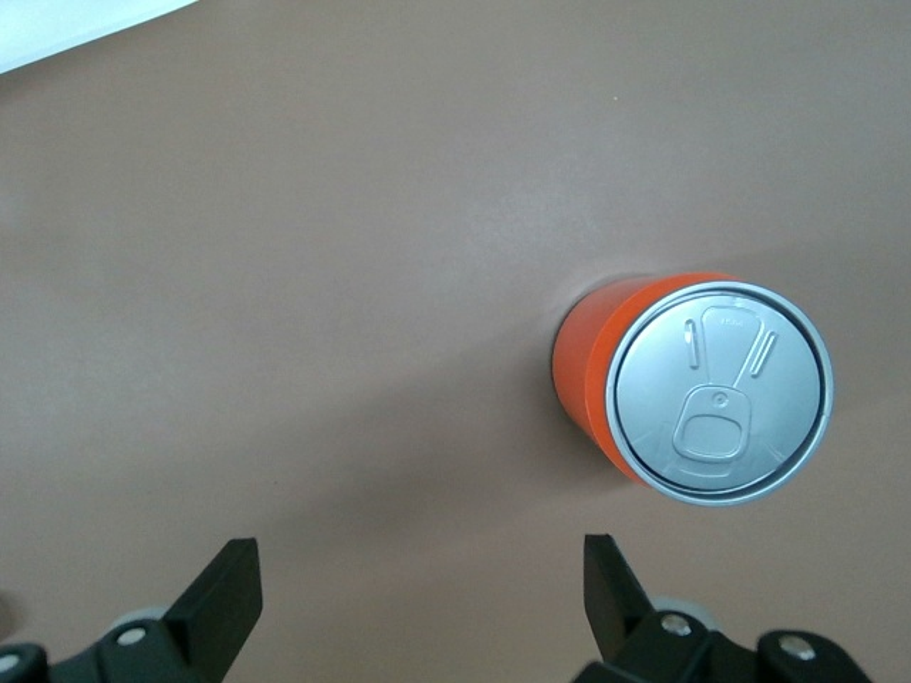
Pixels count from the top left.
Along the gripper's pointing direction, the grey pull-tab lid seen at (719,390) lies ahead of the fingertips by 9 inches.
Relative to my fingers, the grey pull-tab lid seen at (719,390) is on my right.
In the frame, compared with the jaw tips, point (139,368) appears higher.
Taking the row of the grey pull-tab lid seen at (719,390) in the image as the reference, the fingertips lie below it.
